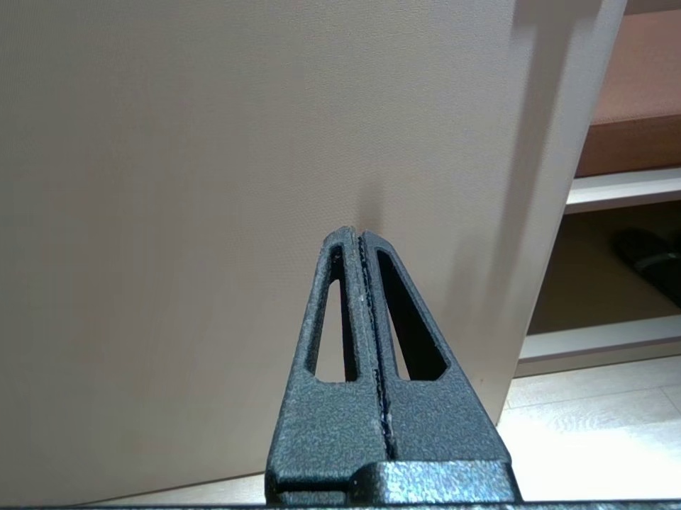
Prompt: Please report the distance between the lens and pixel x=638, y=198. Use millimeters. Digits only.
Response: 665

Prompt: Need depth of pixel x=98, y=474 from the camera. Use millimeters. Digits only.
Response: 738

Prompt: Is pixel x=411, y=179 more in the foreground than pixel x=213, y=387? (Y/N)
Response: Y

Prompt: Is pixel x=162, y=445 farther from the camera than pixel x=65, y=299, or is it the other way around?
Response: pixel x=162, y=445

